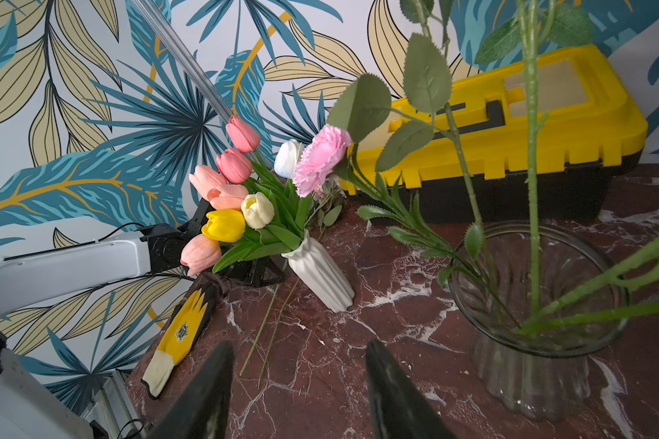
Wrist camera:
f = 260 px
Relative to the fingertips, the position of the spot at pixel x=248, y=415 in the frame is lower.
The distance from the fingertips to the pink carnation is 121mm.
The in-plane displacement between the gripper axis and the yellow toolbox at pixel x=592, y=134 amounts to 323mm to the right and 24mm up.
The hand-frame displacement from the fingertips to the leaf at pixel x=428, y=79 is 89mm to the right, 79mm up and 135mm forward.
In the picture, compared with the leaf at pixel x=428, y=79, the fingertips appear lower.
